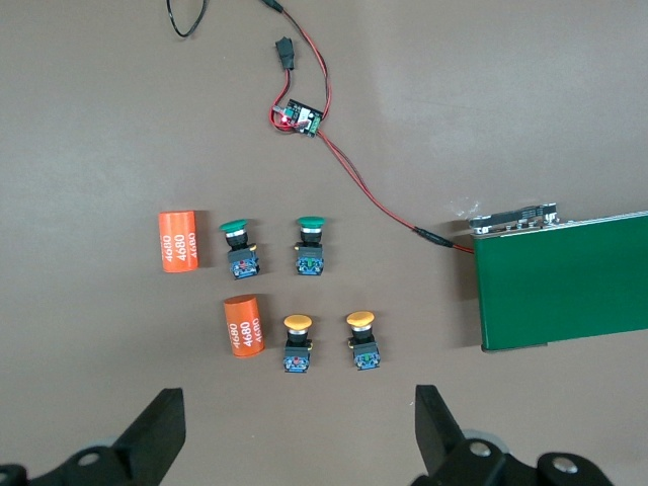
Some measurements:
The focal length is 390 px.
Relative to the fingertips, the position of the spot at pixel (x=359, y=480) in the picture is lower.
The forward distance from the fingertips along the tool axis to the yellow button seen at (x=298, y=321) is 0.388m.
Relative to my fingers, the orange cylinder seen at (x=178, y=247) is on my left.
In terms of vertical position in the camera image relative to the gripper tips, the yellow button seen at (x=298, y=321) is further up.
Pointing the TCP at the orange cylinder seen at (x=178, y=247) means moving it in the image up.
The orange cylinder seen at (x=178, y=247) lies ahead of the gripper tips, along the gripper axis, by 0.361m.
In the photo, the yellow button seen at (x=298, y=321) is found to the left of the gripper.
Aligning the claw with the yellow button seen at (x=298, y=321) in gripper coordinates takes 0.032m to the left and 0.077m down.
